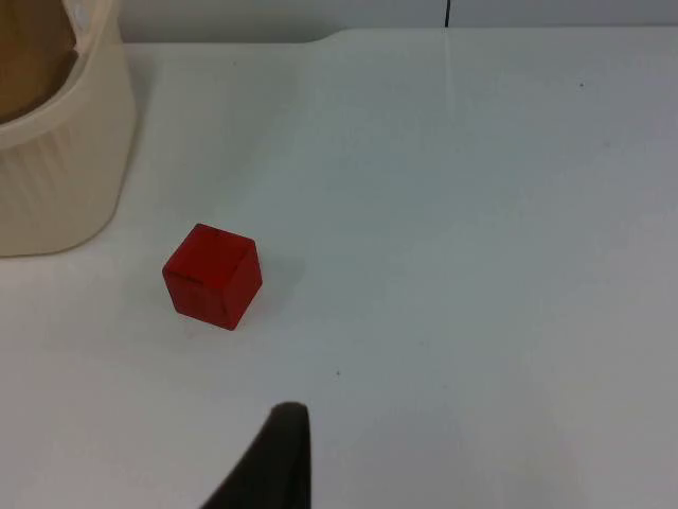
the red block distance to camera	42.3 centimetres
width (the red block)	6.5 centimetres
